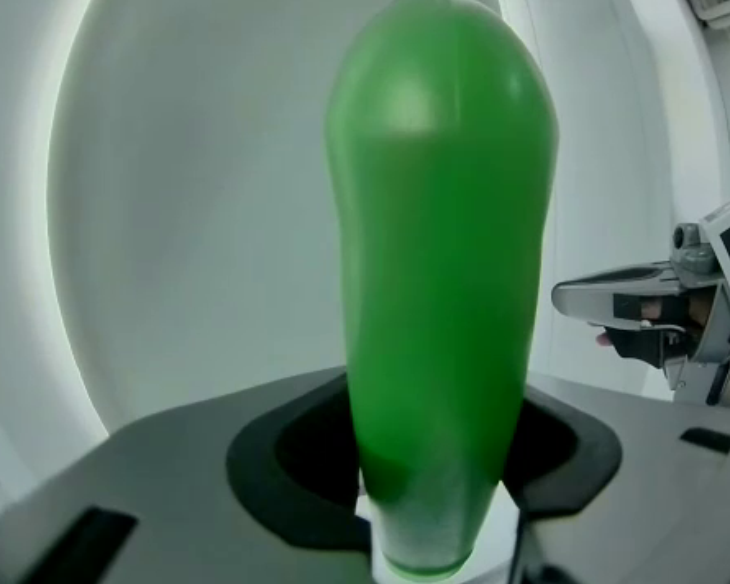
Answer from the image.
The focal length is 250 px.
<question>Report the depth value at the cleaner bottle at pixel (438,274).</question>
<answer>Approx. 46 mm.</answer>
<question>Tell me how far into the scene point (297,177) sits, measured from the camera.</question>
<answer>Approx. 295 mm.</answer>
<question>What's the depth of point (333,73) in this frame?</question>
<answer>Approx. 258 mm.</answer>
<question>Please determine how far apart point (333,73) and the cleaner bottle at pixel (438,274) are.</question>
<answer>Approx. 360 mm.</answer>
<question>Is point (383,176) or is point (299,274) the farther one from the camera?</question>
<answer>Point (299,274).</answer>
